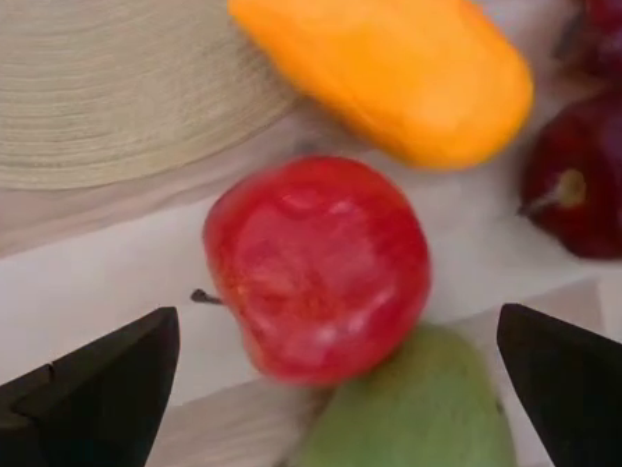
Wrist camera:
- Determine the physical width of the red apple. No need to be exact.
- around 7 centimetres
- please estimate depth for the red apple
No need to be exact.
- around 13 centimetres
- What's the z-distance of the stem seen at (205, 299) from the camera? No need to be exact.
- around 21 centimetres
